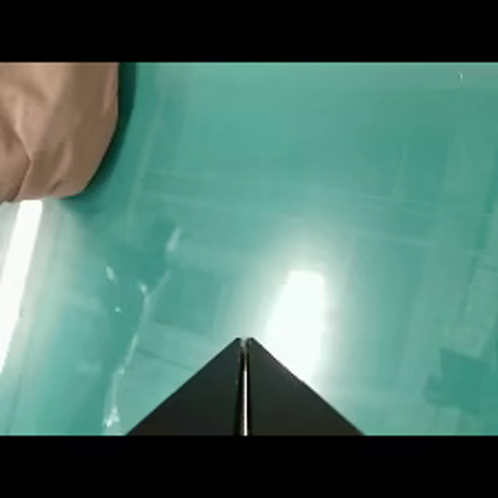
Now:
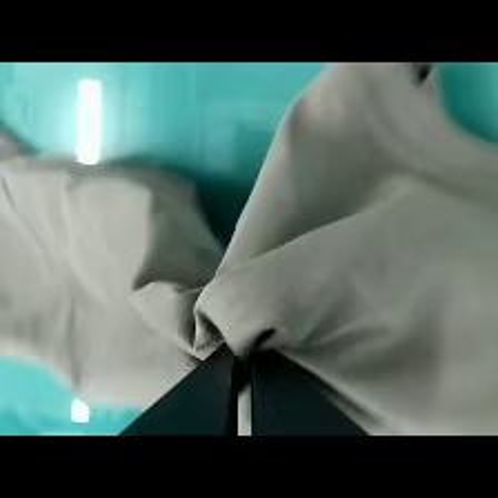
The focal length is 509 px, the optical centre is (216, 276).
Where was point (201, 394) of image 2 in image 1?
on the gripper
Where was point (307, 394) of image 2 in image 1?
on the gripper
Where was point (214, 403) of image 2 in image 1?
on the gripper
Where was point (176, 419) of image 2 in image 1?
on the gripper
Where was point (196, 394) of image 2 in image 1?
on the gripper
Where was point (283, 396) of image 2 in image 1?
on the gripper
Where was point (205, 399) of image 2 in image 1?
on the gripper
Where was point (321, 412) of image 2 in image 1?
on the gripper
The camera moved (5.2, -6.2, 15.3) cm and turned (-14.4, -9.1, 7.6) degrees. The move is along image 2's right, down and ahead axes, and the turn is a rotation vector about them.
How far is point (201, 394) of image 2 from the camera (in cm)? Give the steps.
Match in image 1: it moves with the camera, so can't triangulate
Depth by eye ≈ 12.1 cm
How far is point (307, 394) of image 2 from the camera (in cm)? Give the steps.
Match in image 1: it moves with the camera, so can't triangulate
Depth by eye ≈ 12.1 cm
